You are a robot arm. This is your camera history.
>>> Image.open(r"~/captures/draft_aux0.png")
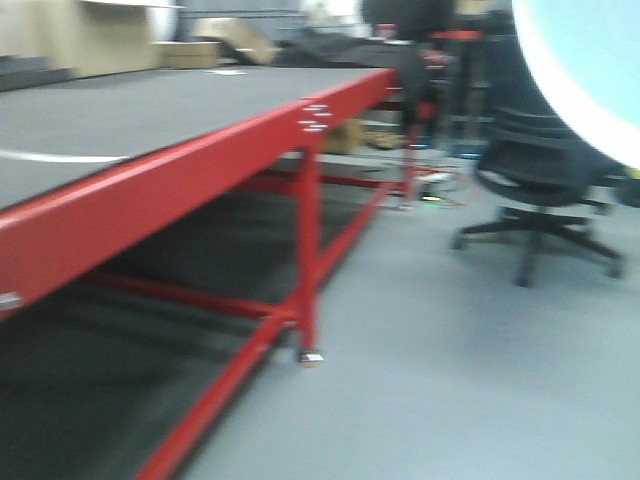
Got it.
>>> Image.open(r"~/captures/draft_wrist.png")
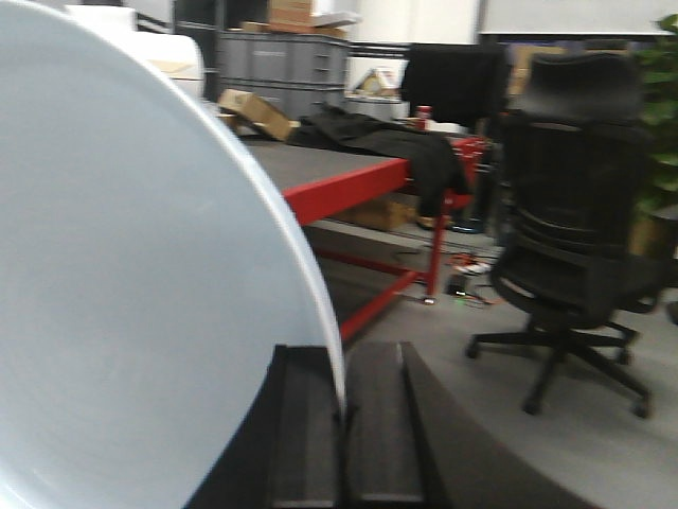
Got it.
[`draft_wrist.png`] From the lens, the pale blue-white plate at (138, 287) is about 149 mm away.
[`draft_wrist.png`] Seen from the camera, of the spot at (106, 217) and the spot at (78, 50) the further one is the spot at (106, 217).
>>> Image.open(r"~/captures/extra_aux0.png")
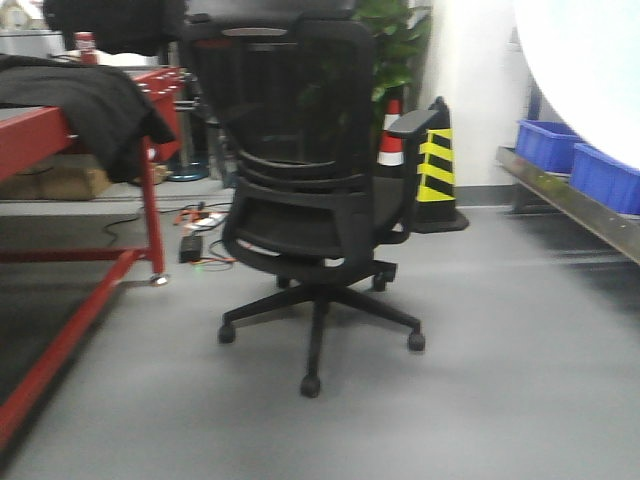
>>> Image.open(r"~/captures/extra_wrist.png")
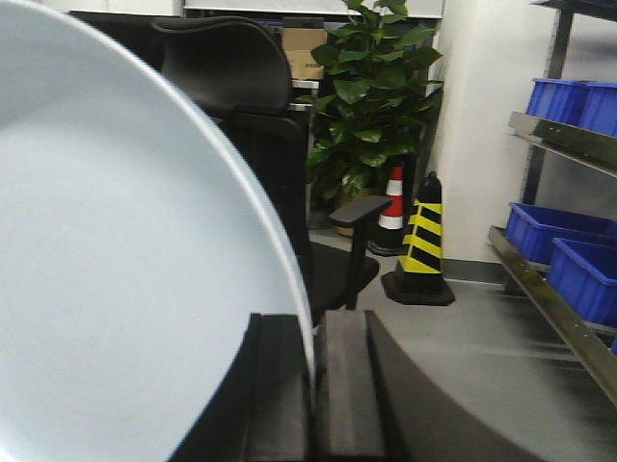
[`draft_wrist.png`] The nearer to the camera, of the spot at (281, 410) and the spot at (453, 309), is the spot at (281, 410).
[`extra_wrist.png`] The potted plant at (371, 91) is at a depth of 2644 mm.
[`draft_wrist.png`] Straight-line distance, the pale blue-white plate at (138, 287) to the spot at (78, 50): 63 mm.
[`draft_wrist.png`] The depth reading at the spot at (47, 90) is 139 mm.
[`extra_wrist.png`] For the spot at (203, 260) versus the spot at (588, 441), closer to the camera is the spot at (203, 260).
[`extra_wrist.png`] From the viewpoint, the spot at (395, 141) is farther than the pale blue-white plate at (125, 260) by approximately 2560 mm.
